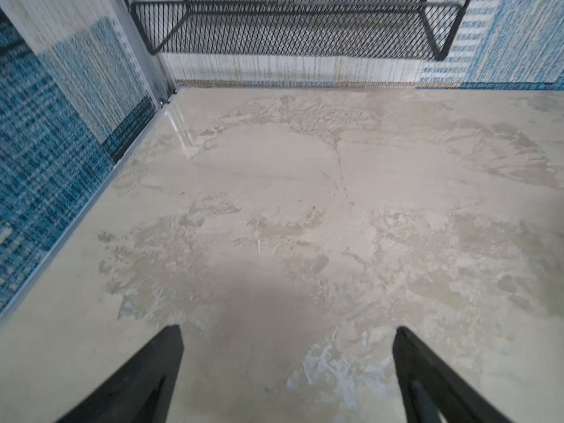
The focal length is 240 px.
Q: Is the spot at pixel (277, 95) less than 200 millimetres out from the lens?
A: no
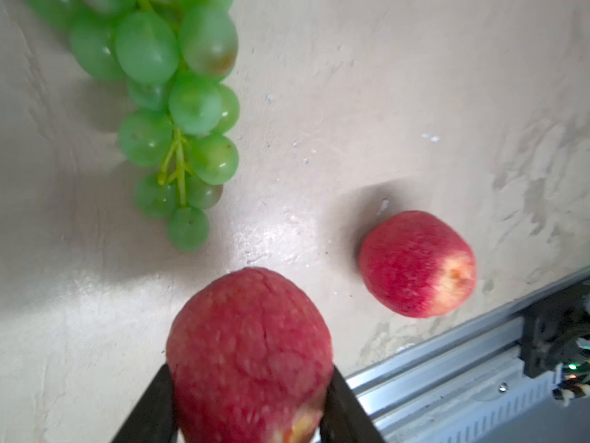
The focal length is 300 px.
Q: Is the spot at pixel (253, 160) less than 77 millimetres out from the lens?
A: no
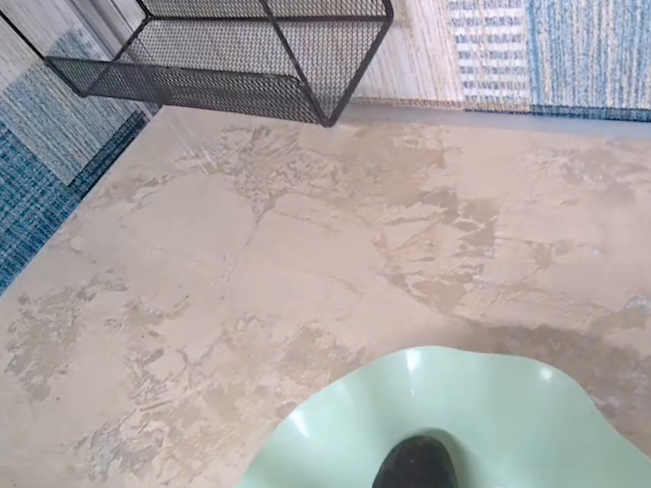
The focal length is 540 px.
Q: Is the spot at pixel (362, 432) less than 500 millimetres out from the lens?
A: yes
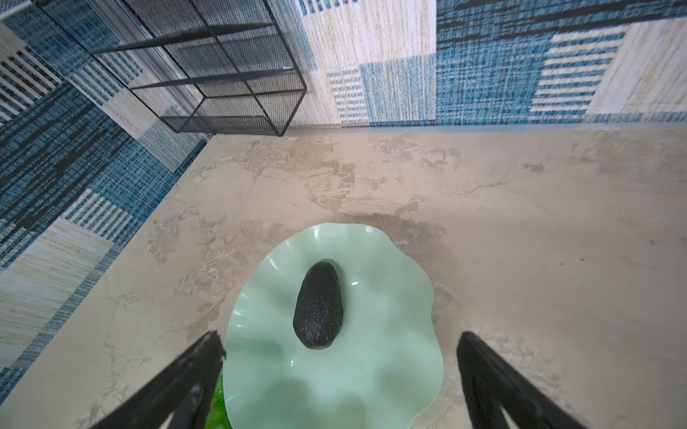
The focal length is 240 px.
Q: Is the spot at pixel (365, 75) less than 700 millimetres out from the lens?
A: yes
